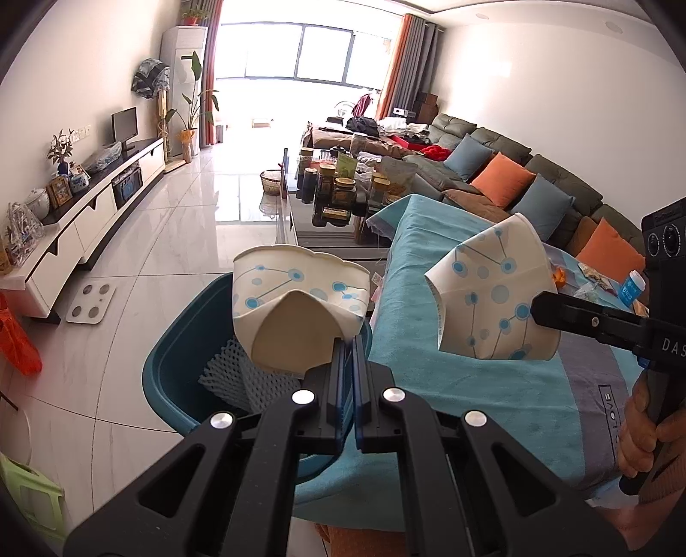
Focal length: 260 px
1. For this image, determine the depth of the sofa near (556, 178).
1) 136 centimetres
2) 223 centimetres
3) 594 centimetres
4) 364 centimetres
1
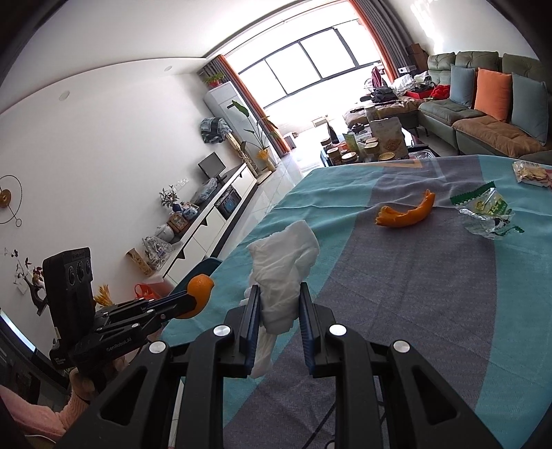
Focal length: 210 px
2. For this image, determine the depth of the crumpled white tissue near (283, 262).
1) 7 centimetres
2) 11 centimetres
2
